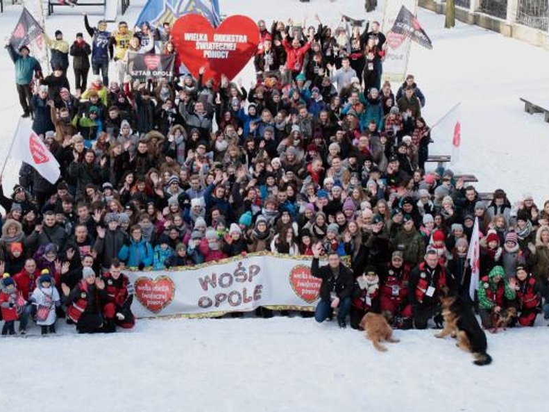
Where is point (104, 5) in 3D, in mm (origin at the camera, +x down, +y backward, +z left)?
(-6926, -34721, 5891)

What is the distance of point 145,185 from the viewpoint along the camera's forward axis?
14.4 metres

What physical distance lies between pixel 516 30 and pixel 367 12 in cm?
698

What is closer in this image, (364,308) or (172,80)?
(364,308)

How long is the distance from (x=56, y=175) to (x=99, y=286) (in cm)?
285

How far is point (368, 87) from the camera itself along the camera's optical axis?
1981cm

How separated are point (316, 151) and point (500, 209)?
3208 millimetres

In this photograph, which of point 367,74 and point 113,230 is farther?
point 367,74

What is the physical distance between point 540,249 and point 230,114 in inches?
240

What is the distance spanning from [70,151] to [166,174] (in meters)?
1.84

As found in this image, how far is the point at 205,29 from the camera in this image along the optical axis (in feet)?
61.7

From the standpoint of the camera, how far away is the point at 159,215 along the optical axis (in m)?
13.6

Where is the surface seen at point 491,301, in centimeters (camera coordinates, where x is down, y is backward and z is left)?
(118, -1239, -267)

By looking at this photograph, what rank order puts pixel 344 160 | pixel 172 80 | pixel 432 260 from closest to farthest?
pixel 432 260
pixel 344 160
pixel 172 80

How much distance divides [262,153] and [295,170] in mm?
577

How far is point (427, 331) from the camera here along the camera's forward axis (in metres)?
12.3

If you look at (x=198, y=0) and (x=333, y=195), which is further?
(x=198, y=0)

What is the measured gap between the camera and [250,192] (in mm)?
13934

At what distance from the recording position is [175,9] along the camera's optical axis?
2108 cm

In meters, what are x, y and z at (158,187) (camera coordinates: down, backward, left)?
(-0.26, -14.33, 1.66)

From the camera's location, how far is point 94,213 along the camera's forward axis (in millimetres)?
13104

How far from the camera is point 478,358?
37.5 feet

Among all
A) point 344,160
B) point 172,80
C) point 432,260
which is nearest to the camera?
point 432,260
